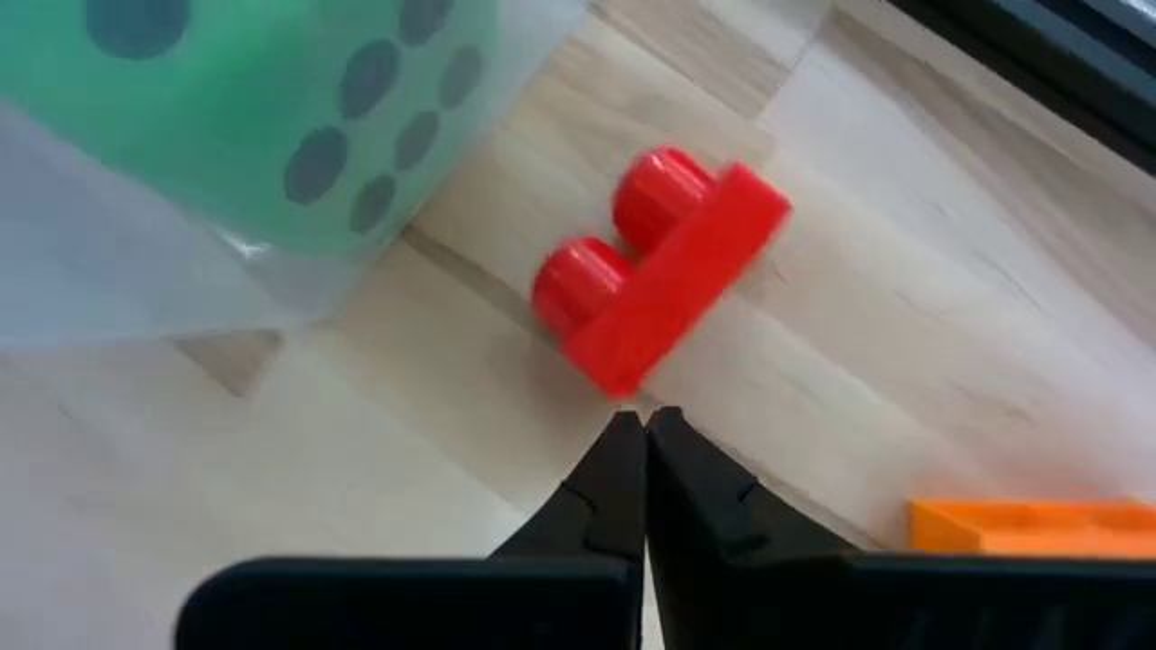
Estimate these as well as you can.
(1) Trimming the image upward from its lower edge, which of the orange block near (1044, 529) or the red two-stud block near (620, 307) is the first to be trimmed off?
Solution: the orange block
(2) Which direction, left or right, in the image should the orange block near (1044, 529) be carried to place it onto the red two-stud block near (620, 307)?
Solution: left
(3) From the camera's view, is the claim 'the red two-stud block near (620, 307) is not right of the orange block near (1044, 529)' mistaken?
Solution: no
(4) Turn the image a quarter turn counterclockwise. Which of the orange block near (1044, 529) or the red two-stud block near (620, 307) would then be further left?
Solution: the red two-stud block
